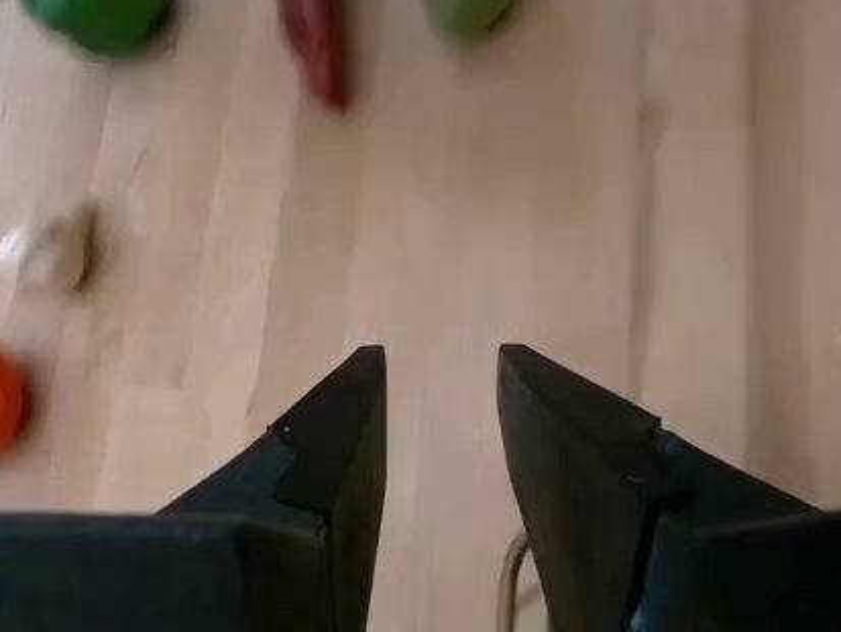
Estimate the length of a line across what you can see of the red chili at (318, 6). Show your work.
True span: about 3.5 cm
Endpoints: (279, 10), (340, 5)
Apparent span = sqrt((340 - 279)^2 + (10 - 5)^2) = 61 px
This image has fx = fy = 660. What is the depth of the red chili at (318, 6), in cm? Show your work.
Depth = focal length * true span / apparent span = 660 * 3.5 / 61 = 37.9 cm
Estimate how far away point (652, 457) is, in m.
0.068
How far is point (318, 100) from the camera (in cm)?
37.6
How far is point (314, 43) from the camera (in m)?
0.365
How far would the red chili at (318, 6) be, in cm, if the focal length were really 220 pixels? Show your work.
Depth = focal length * true span / apparent span = 220 * 3.5 / 61 = 12.6 cm
